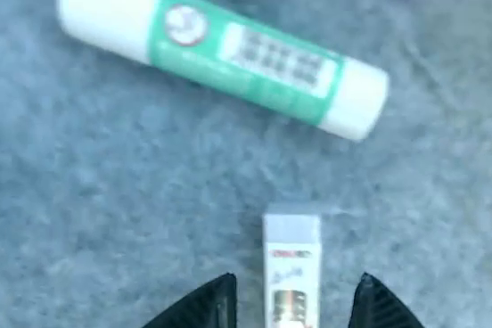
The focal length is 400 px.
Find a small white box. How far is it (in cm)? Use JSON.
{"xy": [291, 265], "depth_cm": 11.6}
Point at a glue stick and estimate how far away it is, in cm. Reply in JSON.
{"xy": [228, 59], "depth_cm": 10.1}
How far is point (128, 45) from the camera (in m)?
0.101
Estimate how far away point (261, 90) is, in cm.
10.5
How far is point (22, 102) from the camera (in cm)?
11.9
